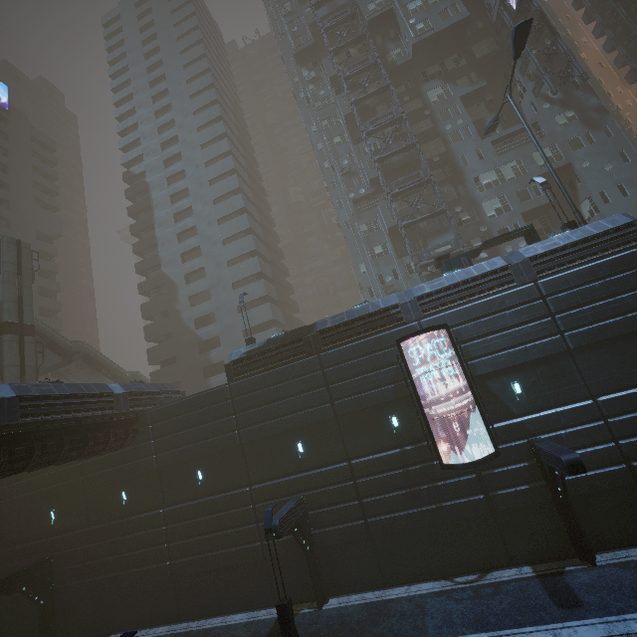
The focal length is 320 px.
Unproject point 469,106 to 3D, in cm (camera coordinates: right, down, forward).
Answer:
(1681, -2357, 3550)

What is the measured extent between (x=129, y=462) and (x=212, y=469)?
243 inches

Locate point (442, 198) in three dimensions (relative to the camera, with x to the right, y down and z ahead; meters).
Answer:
(11.64, -11.27, 29.92)

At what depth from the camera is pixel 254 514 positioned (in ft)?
58.6

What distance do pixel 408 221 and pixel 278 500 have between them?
2582 cm

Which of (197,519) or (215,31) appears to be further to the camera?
(215,31)

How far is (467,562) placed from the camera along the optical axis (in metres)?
14.9

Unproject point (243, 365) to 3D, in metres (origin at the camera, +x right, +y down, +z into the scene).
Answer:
(-4.79, 3.02, 20.31)

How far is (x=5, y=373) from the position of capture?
2414 cm

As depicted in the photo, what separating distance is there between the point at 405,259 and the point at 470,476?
22.1m

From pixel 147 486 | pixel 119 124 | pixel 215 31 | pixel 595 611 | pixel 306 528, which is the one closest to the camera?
pixel 595 611

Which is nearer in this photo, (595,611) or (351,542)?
(595,611)

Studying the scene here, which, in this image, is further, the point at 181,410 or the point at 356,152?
the point at 356,152

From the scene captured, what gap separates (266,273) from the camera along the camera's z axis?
126 feet

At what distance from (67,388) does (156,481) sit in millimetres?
7808

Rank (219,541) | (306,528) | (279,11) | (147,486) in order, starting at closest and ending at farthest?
(306,528), (219,541), (147,486), (279,11)

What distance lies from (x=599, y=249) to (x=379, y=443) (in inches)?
583

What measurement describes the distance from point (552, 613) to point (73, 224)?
324 ft

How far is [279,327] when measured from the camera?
3959 cm

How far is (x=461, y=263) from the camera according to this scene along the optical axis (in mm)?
19969

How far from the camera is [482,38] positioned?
35000mm

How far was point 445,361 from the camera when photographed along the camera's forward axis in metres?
16.6

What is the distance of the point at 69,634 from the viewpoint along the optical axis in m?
19.7
